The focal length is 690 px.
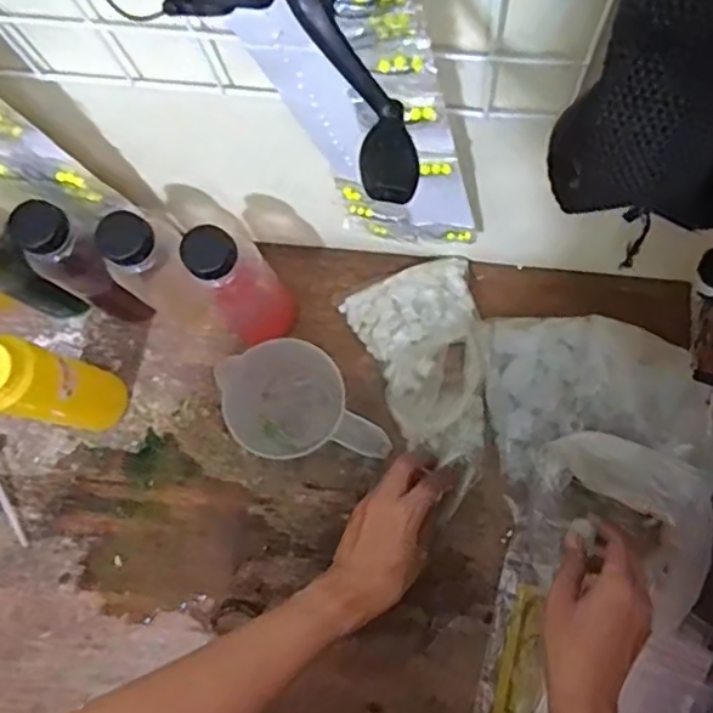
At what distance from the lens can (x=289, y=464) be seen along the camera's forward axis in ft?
2.340

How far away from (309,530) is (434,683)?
0.184 meters

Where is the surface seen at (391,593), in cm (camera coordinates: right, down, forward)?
(3.1, 19.6, 56.9)

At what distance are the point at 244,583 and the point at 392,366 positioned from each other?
0.251 meters

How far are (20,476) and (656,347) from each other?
2.035 ft

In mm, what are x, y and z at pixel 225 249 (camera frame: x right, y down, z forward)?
(-99, -83, 547)

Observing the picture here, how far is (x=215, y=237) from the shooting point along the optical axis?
54.8 cm

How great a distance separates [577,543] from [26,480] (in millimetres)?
527

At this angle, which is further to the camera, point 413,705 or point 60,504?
point 60,504

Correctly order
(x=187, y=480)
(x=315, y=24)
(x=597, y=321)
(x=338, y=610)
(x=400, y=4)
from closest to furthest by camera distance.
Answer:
(x=315, y=24) → (x=400, y=4) → (x=338, y=610) → (x=597, y=321) → (x=187, y=480)

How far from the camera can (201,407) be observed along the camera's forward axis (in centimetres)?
71.4

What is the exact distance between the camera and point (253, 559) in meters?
0.677

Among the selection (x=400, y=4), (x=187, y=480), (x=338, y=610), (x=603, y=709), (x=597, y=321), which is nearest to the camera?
(x=400, y=4)

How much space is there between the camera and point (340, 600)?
0.552m

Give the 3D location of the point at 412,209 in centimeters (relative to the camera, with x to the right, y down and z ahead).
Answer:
(4.7, -11.9, 55.6)

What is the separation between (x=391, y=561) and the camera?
0.569 meters

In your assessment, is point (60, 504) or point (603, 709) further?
point (60, 504)

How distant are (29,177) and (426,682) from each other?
0.547 meters

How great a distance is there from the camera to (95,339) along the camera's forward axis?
29.18 inches

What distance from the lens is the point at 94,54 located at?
466mm

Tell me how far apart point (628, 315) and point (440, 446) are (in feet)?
0.798

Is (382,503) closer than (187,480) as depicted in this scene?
Yes

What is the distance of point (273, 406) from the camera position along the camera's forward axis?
69.8cm
